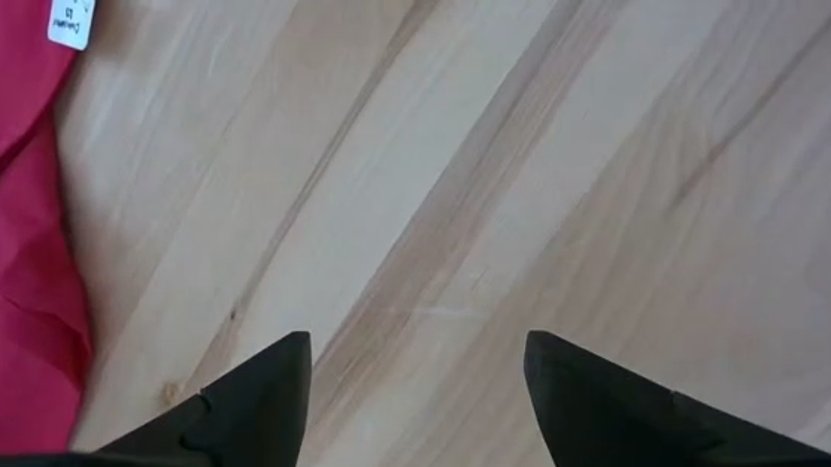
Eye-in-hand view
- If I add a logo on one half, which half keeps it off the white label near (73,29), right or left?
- Right.
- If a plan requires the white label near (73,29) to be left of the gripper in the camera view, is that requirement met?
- Yes.
